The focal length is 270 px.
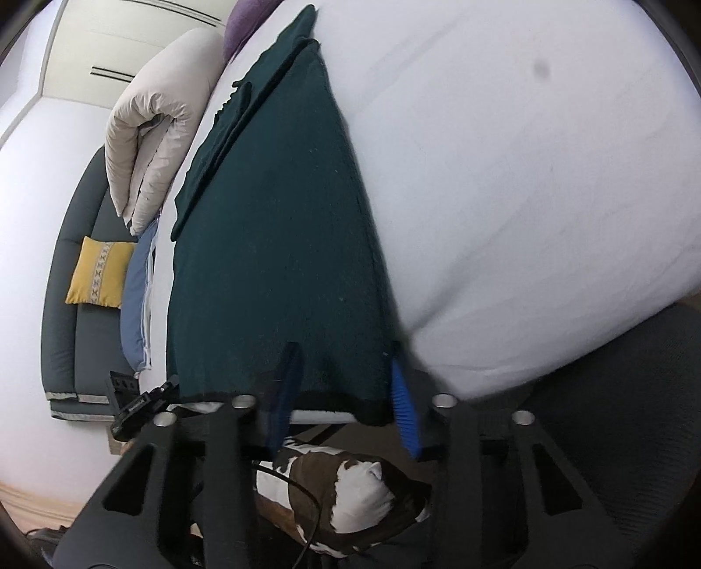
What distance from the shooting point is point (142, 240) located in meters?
1.04

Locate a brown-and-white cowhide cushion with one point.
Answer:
(341,490)

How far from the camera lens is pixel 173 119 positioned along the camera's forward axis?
0.70 metres

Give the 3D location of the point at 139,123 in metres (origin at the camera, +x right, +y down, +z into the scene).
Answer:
(-0.757, -0.583, 0.644)

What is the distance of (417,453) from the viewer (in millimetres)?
65

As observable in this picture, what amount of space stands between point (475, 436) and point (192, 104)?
3.422 feet

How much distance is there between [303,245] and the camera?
0.18m

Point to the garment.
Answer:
[271,245]

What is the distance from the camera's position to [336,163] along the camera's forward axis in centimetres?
17.3

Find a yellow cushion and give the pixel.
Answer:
(99,272)

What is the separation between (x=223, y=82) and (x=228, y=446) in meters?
0.92

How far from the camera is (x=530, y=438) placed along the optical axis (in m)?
0.06

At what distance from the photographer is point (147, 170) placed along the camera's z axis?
0.84m

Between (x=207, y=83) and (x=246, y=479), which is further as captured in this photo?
(x=207, y=83)

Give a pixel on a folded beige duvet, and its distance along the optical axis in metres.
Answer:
(153, 131), 0.736 metres

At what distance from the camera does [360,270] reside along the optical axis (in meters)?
0.15

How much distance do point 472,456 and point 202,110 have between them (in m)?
1.08

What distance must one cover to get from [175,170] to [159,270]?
1.545 ft

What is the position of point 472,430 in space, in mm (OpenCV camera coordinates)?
(36, 43, 64)

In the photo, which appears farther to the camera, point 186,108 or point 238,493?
point 186,108

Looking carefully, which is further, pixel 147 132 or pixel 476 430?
pixel 147 132
